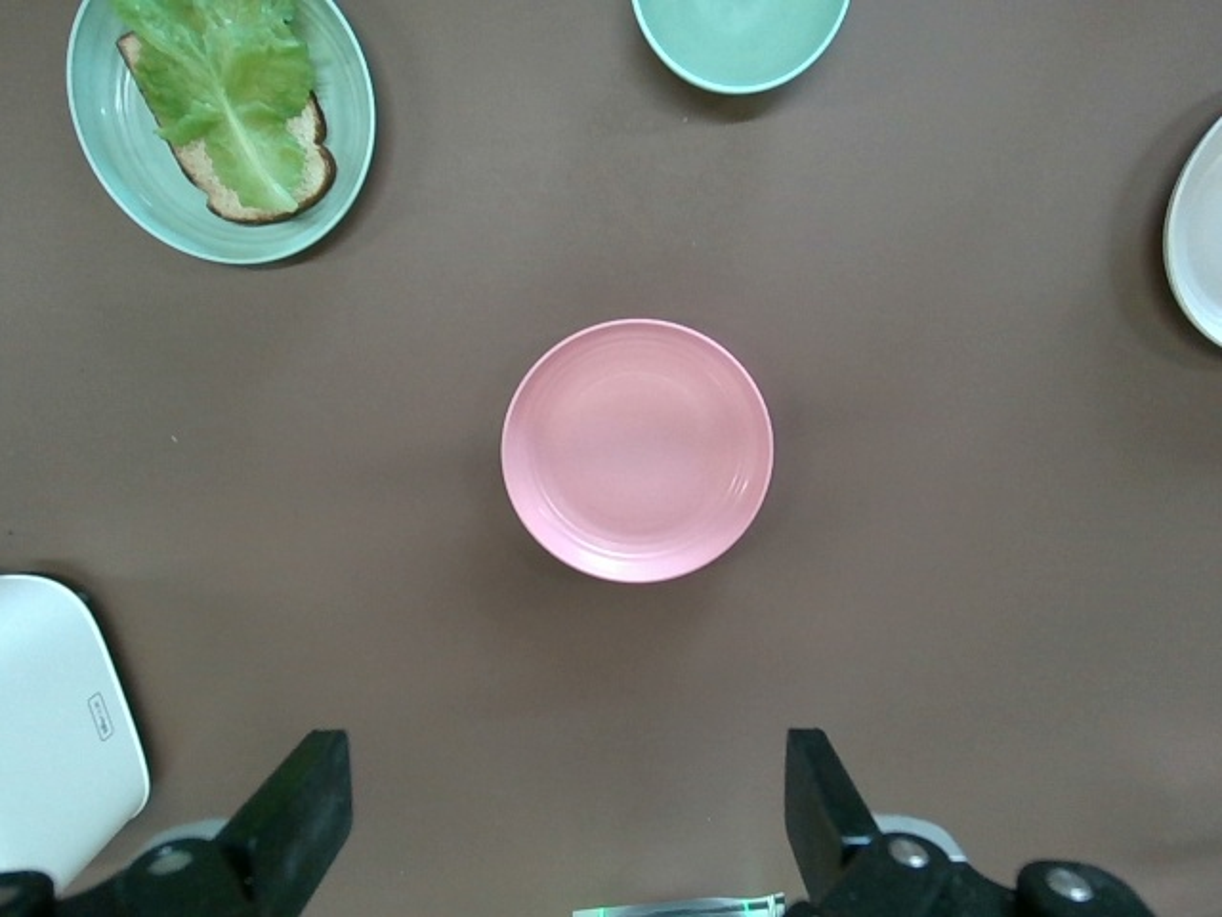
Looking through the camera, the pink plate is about 560 millimeters away.
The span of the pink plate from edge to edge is 198 millimeters.
